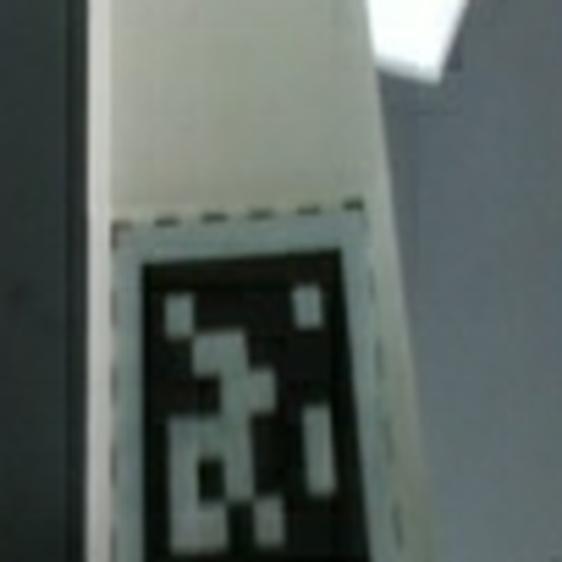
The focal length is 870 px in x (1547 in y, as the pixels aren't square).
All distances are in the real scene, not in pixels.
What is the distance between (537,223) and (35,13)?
170mm

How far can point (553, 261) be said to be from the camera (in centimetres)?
31.4

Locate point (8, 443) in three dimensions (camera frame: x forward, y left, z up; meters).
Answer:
(0.340, 0.109, -0.037)

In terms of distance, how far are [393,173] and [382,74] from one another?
25mm

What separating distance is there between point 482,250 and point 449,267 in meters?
0.011

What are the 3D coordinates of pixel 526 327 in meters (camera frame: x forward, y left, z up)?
(0.330, -0.090, -0.010)

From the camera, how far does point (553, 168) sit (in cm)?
29.4

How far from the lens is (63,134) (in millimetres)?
268

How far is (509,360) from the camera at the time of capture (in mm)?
338

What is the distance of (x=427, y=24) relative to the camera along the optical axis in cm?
22.2

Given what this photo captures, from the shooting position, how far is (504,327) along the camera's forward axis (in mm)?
329

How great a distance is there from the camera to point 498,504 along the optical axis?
0.385 meters

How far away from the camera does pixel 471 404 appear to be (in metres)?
0.350

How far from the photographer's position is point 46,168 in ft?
0.898

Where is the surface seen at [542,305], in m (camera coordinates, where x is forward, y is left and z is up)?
(0.325, -0.094, -0.005)
